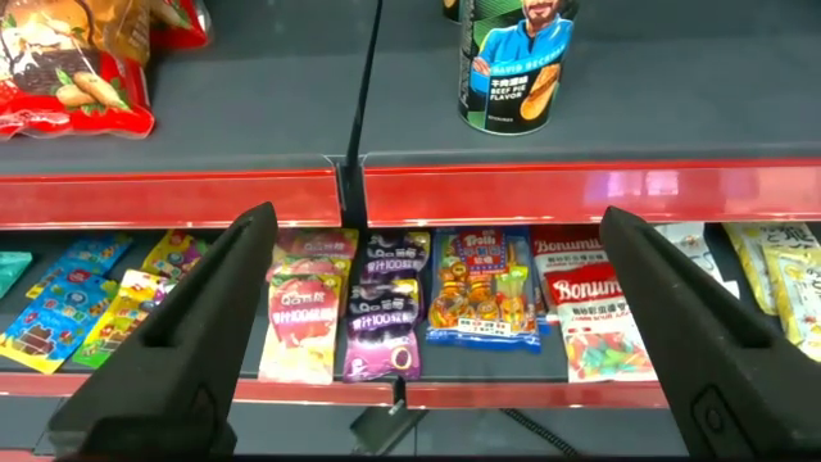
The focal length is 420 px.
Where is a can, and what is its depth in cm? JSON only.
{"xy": [517, 32], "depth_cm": 21.8}
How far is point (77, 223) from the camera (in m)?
0.31
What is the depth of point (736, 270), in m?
0.64
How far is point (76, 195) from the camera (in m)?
0.30
